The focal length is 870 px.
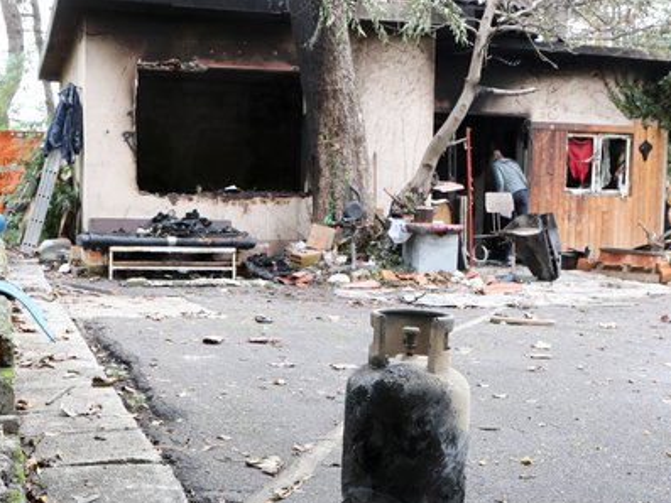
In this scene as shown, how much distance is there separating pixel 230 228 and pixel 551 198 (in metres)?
6.13

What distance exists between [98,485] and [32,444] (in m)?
0.56

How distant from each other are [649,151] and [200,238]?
8785mm

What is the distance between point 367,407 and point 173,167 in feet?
52.8

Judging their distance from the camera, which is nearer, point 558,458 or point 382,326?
point 382,326

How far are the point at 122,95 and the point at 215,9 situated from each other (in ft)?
5.95

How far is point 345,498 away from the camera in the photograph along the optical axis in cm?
297

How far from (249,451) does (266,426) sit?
0.44 m

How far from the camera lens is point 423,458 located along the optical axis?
2.83 m

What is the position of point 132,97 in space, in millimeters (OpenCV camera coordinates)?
(-2941, -2244, 12519)

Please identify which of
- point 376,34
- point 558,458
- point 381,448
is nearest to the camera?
point 381,448

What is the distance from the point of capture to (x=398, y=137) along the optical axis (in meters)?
14.0

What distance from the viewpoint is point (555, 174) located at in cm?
1526

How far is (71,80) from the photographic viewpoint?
1445 centimetres

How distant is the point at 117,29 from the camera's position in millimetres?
12423

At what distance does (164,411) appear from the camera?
4.37 m

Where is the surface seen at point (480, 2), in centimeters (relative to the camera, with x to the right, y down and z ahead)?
(221, -382, 1384)

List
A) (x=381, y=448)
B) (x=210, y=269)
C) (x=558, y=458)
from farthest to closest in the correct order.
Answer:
(x=210, y=269)
(x=558, y=458)
(x=381, y=448)

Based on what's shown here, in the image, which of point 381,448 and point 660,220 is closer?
point 381,448

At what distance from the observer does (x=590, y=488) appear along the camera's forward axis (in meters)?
3.56

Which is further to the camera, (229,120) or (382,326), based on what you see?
(229,120)

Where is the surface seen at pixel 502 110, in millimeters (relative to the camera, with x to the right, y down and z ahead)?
(2772, -2350, 15012)

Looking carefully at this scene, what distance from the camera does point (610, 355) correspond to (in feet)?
22.3
